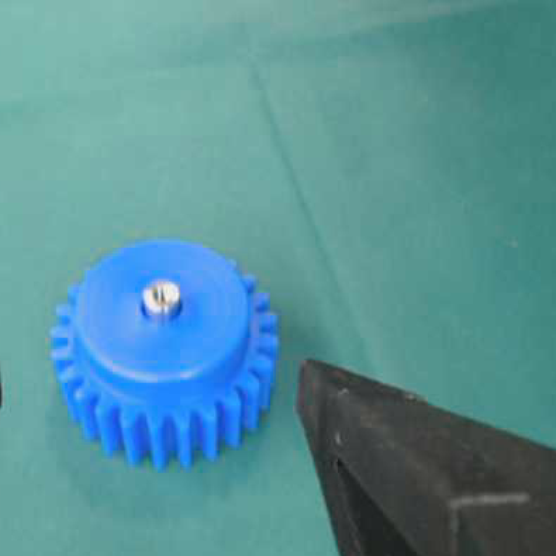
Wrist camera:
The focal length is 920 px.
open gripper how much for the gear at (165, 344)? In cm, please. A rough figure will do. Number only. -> 8
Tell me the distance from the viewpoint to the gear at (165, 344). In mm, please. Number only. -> 299
